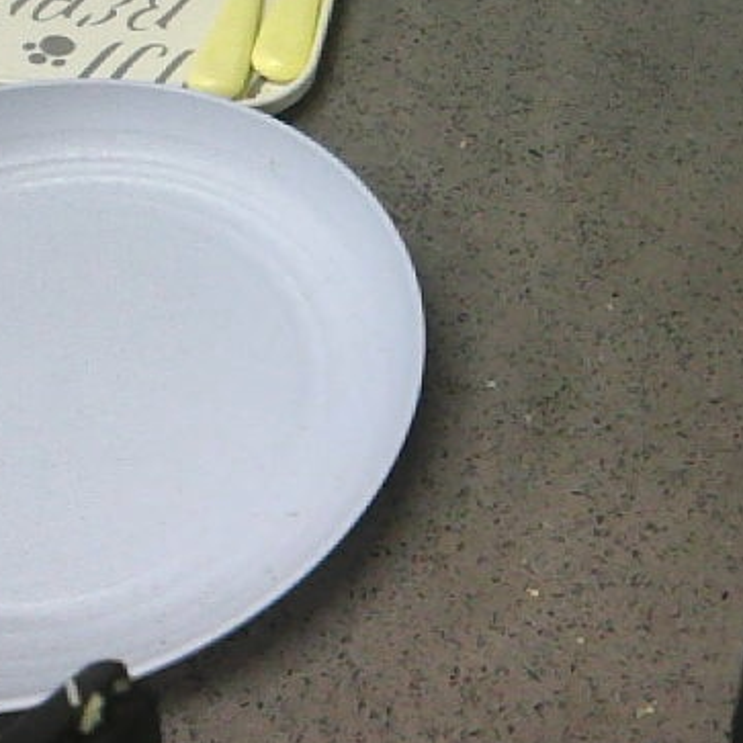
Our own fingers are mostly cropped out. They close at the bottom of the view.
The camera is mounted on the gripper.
**Lateral offset direction of the plate @ column 97, row 324 relative to the TCP: left or right?**
left

**At what distance from the camera does the plate @ column 97, row 324 appear? (Unit: centimetres)**
33.6

